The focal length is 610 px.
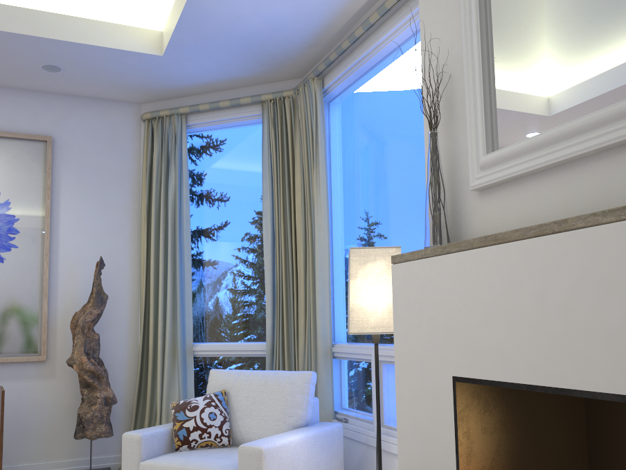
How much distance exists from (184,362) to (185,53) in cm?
191

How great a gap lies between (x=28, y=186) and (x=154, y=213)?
0.81 metres

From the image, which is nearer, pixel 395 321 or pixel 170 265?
pixel 395 321

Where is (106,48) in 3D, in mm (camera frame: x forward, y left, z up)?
(3507, 1164, 1053)

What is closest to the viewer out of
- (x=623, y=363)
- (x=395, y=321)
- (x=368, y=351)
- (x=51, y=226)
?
(x=623, y=363)

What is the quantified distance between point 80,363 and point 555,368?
10.2 feet

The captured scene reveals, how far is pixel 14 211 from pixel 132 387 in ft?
4.52

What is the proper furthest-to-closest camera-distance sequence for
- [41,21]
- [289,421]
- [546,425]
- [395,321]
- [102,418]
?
1. [102,418]
2. [41,21]
3. [289,421]
4. [395,321]
5. [546,425]

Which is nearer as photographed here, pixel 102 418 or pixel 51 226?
pixel 102 418

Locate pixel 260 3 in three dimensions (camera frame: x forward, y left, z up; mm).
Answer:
(3060, 261, 1137)

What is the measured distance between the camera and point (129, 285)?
4.16 meters

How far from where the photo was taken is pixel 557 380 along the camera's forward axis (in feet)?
4.21

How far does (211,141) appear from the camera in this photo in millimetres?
4228

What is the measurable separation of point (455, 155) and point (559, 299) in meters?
0.64

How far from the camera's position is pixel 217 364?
3926mm

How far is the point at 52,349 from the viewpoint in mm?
3906

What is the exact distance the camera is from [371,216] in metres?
3.22

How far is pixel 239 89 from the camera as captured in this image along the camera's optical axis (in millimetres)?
4118

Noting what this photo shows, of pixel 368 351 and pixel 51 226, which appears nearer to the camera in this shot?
pixel 368 351

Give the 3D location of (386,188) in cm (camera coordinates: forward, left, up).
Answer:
(308, -37, 23)

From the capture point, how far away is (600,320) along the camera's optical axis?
119 cm

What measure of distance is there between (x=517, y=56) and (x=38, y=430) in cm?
358
